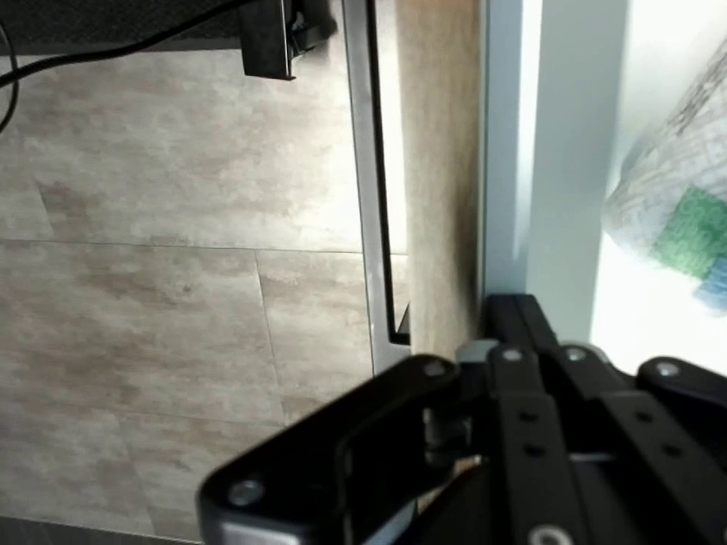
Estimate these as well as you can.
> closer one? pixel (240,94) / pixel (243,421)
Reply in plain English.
Of pixel (243,421) and pixel (240,94), the one nearer the lens is pixel (240,94).
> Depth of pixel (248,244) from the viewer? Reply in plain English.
Relative to the camera, pixel (248,244) sits at a depth of 46.3 inches.
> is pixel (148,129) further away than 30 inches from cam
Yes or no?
Yes
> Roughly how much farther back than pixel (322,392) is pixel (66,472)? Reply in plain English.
The depth of pixel (66,472) exceeds that of pixel (322,392) by 14.4 inches.
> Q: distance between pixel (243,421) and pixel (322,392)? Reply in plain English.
As the crow flies, pixel (243,421) to pixel (322,392) is 9.6 inches.
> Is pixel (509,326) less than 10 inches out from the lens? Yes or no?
Yes
